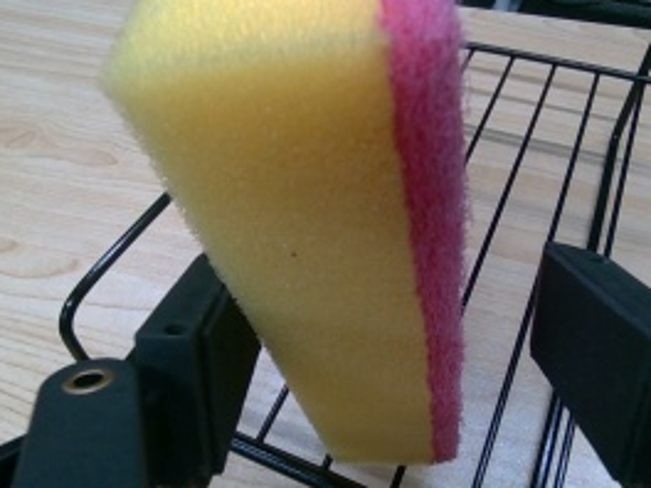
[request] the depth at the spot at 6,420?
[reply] Its depth is about 18.2 centimeters.
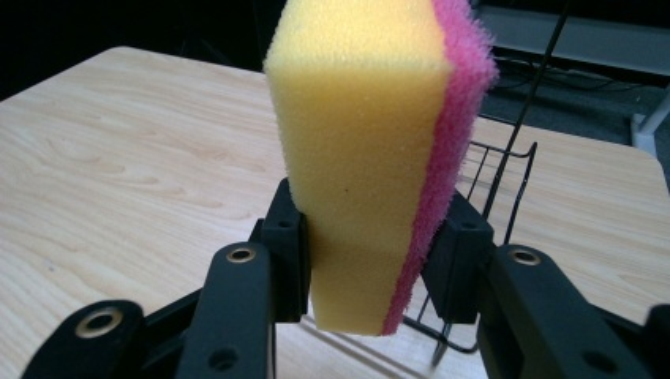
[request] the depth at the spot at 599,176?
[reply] Its depth is about 32.8 centimeters.
